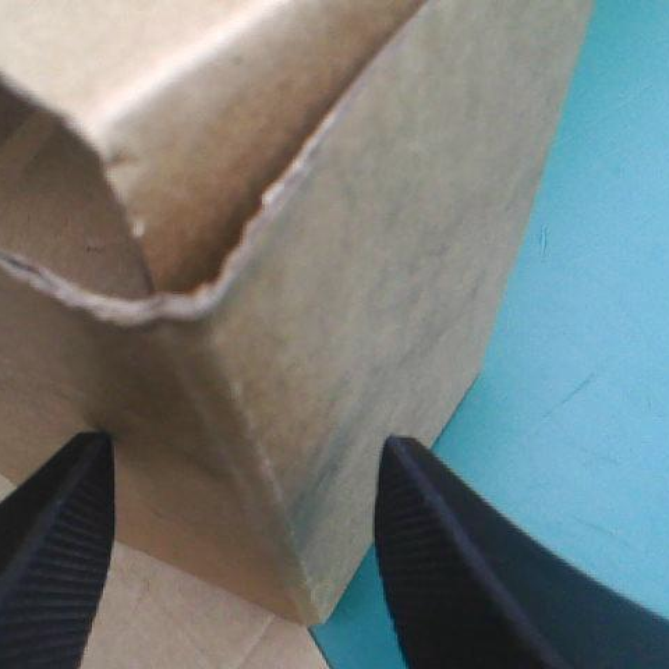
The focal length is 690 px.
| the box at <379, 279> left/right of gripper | Right |
